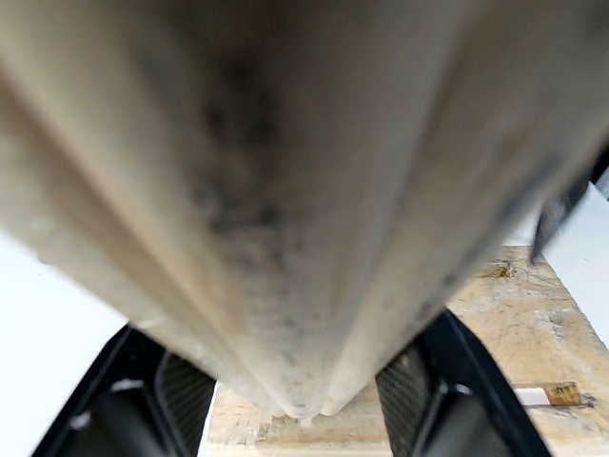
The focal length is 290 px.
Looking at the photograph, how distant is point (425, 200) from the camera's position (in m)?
0.04

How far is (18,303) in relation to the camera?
0.714 ft

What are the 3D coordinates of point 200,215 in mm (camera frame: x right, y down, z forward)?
(-14, -4, 39)

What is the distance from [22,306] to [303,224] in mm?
282

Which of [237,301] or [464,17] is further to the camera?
[237,301]

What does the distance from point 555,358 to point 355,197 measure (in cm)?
17.3

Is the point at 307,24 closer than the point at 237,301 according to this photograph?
Yes

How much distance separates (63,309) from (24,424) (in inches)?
3.10

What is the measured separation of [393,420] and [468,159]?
0.06 m

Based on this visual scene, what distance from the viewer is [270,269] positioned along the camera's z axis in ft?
0.14

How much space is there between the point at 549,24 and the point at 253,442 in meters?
0.13

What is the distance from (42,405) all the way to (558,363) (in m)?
0.29

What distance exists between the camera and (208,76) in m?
0.03

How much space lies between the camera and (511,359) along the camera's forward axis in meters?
0.15

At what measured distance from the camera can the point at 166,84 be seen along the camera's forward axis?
31mm

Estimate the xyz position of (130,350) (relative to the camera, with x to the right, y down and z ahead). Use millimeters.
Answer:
(-36, 22, 59)

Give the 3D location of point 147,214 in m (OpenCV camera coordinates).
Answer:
(-0.022, -0.004, 0.040)

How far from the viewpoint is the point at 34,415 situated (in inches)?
6.51

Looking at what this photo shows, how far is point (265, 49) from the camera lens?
0.03 m

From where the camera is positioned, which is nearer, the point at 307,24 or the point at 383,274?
the point at 307,24

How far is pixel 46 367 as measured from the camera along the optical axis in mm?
185
